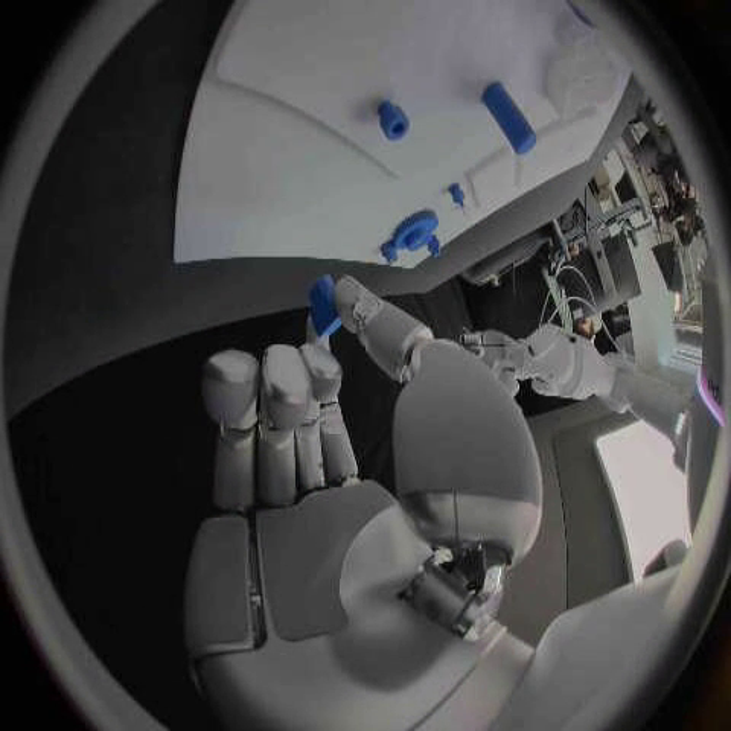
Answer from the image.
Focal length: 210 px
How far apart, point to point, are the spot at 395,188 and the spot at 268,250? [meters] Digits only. 0.119
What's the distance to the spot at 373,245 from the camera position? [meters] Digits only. 0.242
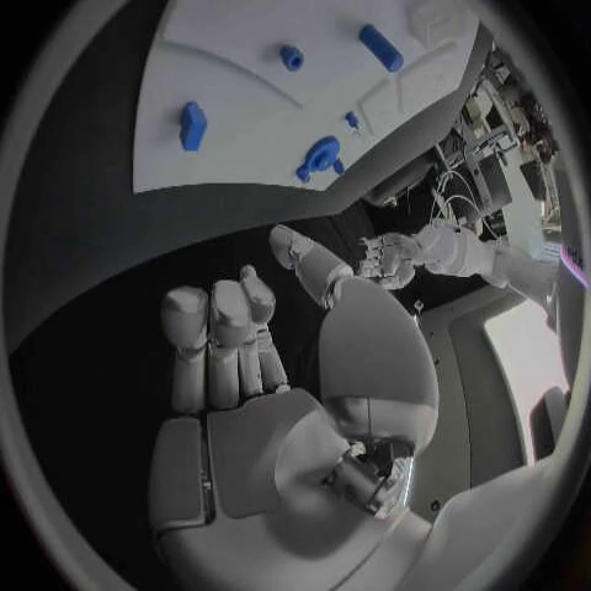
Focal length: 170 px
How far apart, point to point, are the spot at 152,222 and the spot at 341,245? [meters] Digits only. 1.640
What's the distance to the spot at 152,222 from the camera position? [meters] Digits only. 0.156
